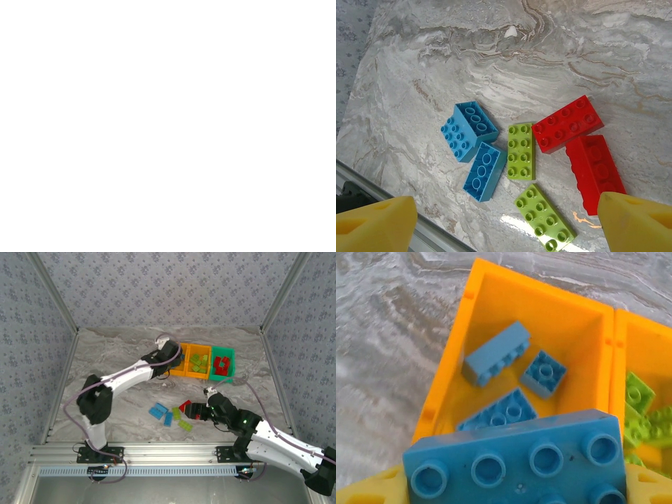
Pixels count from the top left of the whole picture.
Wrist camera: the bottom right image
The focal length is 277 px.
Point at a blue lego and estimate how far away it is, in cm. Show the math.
Pixel: (514, 485)
Edges: (410, 500), (624, 463)
Apparent span = sqrt((624 - 410)^2 + (500 - 463)^2) = 217 px
Physical span: about 5.8 cm
Depth = focal length * physical span / apparent span = 277 * 5.8 / 217 = 7.4 cm
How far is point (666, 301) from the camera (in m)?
0.365
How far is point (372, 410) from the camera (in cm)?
22.4
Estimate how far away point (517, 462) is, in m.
0.071
